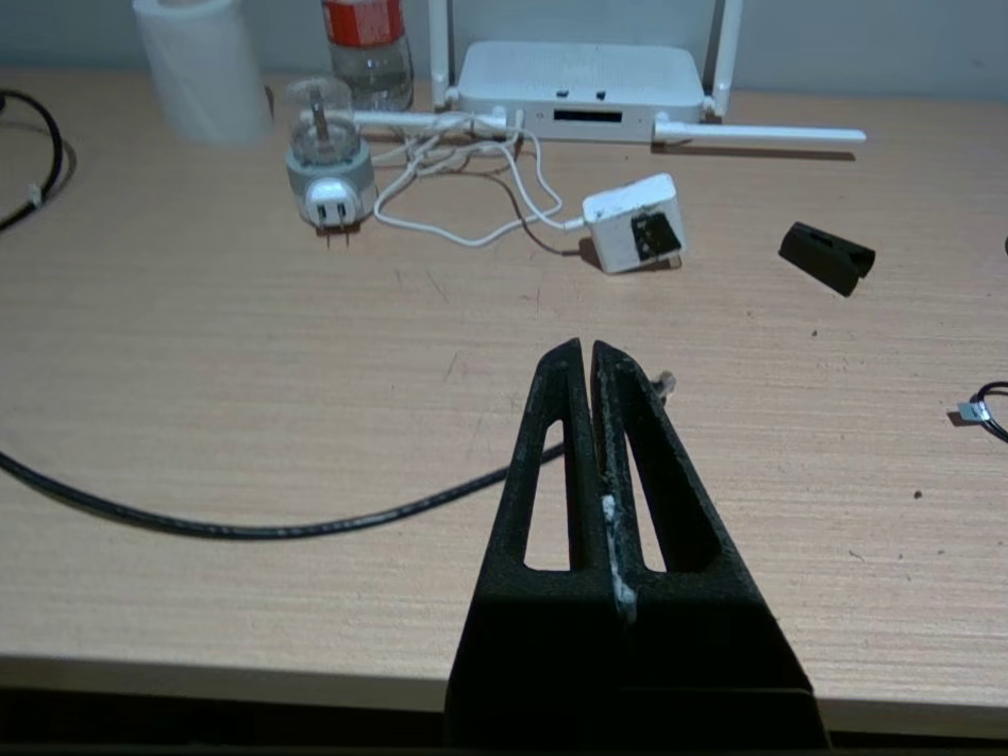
If this photo were printed and then turned round through a half circle, which side would the antenna @ (722, 83) be on, left or right?
(A) left (B) right
Answer: A
Should the operator aim the camera further right or left to frame the antenna @ (722, 83) in the middle?
(A) right (B) left
Answer: A
If this picture were rotated 90 degrees counterclockwise, which of the antenna @ (722, 83) or the scuffed white cube-shaped power adapter @ (633, 216) would be further left?
(A) the scuffed white cube-shaped power adapter (B) the antenna
Answer: B
If y increases upward from the bottom of the image, is the y of the antenna @ (722, 83) minus the y of the scuffed white cube-shaped power adapter @ (633, 216) negative or positive?
(A) negative (B) positive
Answer: B
